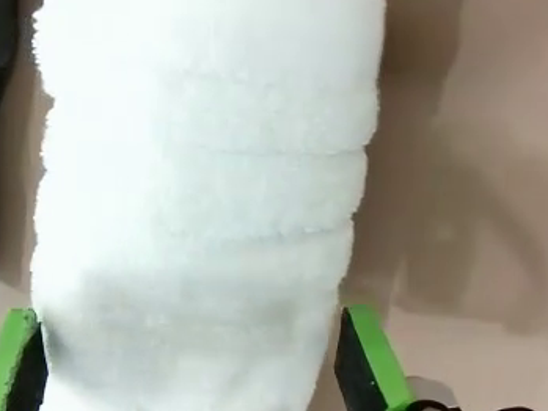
- camera range to point (462,314) (meters): 0.164
- point (159,275) depth (from camera) (meters): 0.119
- measured distance point (142,115) to point (462,314) (meters): 0.112
- point (269,8) camera depth (meters): 0.102
- range to point (416,18) (meters): 0.152
- estimated depth of point (496,120) (meters): 0.148
